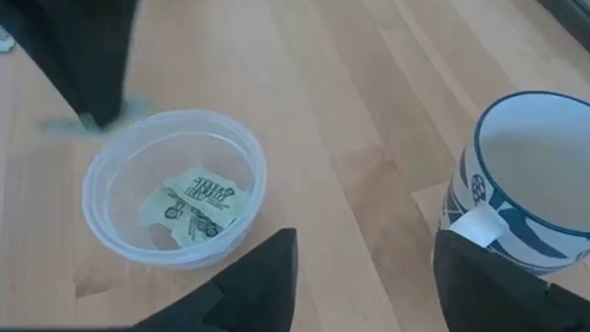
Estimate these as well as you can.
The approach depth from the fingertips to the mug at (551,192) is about 124 mm.
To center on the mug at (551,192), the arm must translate right.
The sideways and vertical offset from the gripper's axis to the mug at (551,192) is 120 mm right and 30 mm down.
